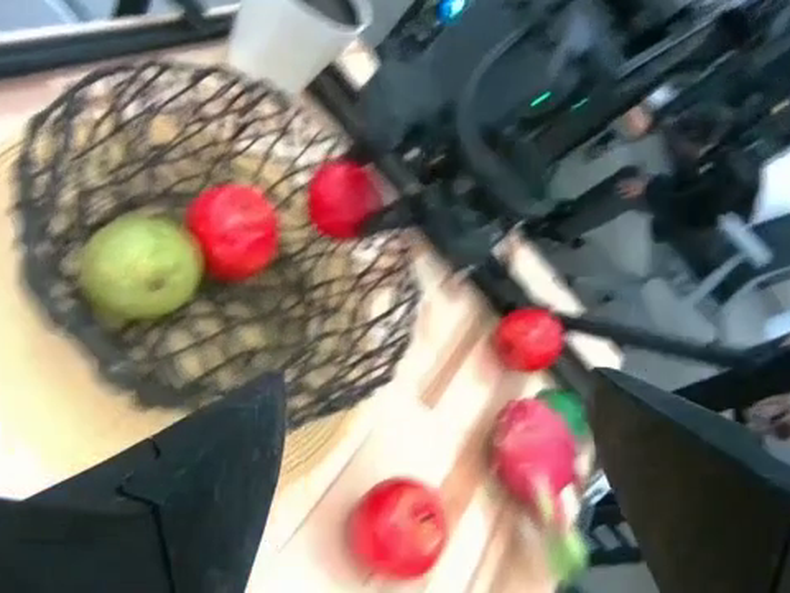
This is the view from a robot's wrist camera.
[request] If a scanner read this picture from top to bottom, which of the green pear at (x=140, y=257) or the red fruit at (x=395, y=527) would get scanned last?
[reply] the red fruit
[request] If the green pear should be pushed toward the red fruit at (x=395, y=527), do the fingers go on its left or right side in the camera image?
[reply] left
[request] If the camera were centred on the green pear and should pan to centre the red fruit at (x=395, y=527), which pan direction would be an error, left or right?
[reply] left
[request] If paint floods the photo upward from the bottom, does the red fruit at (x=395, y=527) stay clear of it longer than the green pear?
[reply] no
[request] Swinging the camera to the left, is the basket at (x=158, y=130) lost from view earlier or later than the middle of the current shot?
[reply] later
